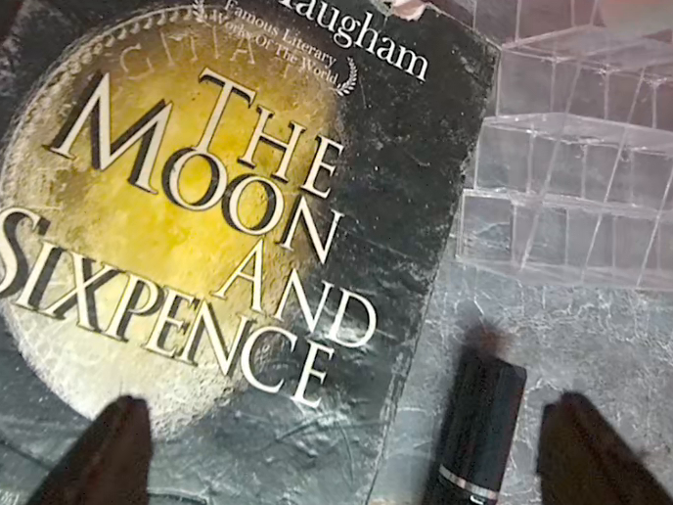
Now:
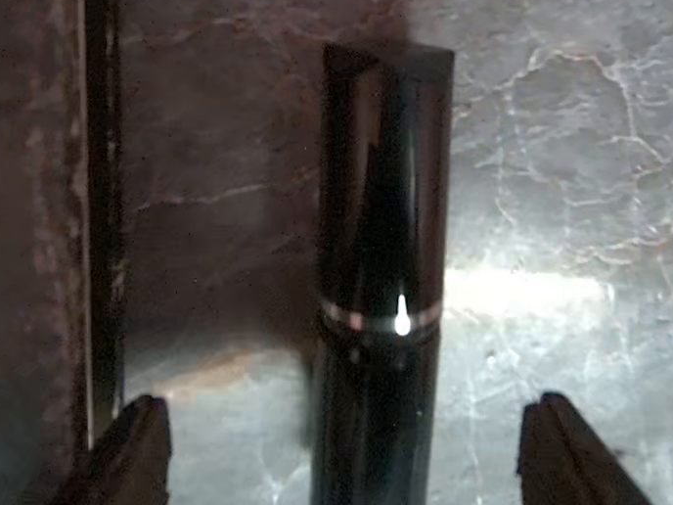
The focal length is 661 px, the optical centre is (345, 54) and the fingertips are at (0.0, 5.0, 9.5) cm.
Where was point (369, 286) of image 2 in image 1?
[478, 470]
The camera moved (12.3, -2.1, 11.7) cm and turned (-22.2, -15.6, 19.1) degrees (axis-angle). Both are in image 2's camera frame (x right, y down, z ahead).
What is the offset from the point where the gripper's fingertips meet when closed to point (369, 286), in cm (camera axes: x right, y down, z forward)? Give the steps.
Match in image 1: (478, 470)
Lens distortion: small
Corrected for the turn = (478, 470) rotated by (22.2, 15.6, -19.1) degrees = (736, 109)
Parallax in x = 736 − 369 = 367 px
Pixels from centre = 736 − 345 = 391 px
Depth = (focal length × move right − pixels from centre × move ahead) / parallax = (661 × 12.3 − 391 × 11.7) / 367 = (8130.3 − 4574.7) / 367 = 3555.6 / 367 = 9.7 cm
Right of the camera ≈ 0.4 cm
Down from the camera ≈ 3.2 cm
Offset = (right, down, depth) − fingertips = (0.4, 3.2, 9.7) − (0.0, 5.0, 9.5) = (0.4, -1.8, 0.2) cm
If I closed now, would that point be between the fingertips? maybe
